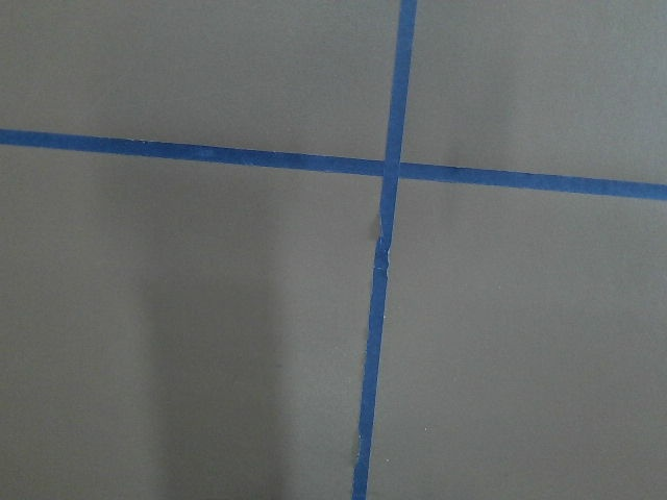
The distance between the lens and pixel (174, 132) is 31.1 centimetres.
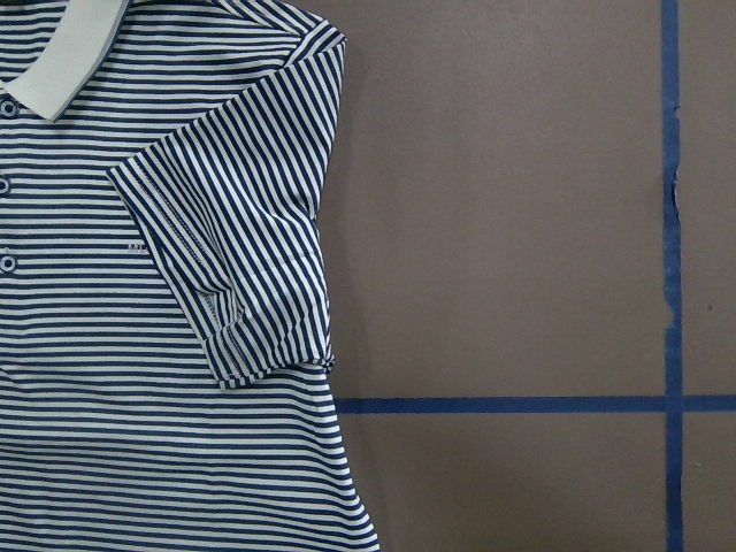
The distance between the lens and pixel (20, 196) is 33.9 centimetres.
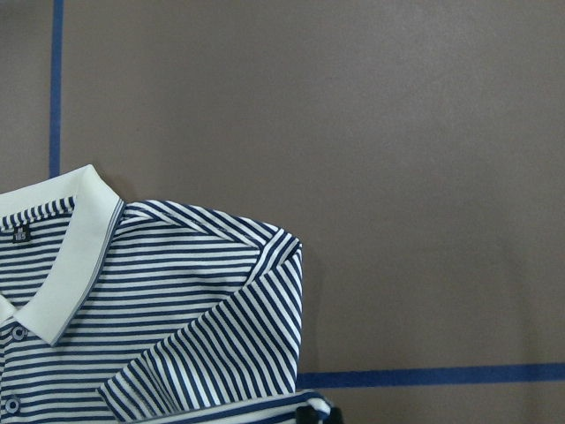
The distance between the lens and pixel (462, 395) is 24.3 centimetres.
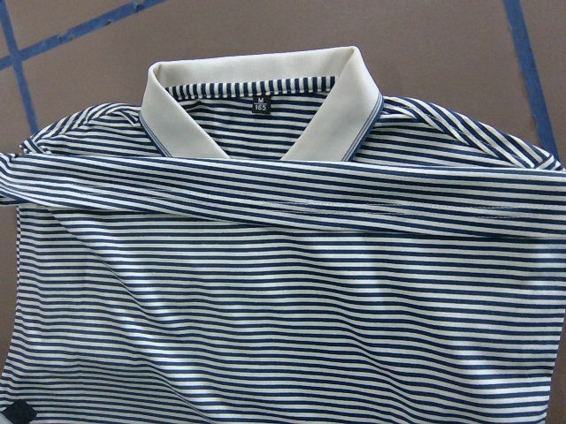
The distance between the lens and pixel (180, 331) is 31.5 centimetres.
